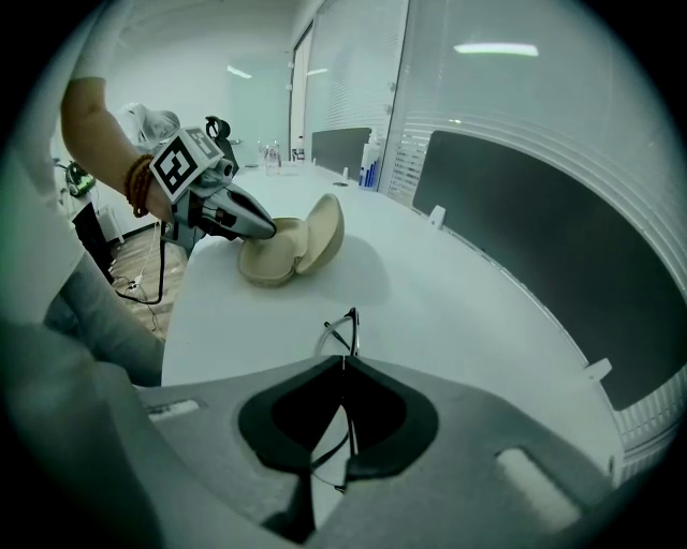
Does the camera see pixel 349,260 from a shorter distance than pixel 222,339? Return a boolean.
false
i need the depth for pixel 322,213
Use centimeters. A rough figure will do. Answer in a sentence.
The camera is separated from pixel 322,213 by 25 cm.
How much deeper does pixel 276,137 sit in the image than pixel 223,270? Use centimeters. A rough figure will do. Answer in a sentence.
The front-to-back separation from pixel 223,270 back to pixel 276,137 is 151 cm.
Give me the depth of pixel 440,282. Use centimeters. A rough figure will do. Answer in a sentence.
The camera is separated from pixel 440,282 by 25 cm.
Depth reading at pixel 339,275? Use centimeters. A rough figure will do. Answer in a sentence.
The estimated depth of pixel 339,275 from the camera is 24 cm.
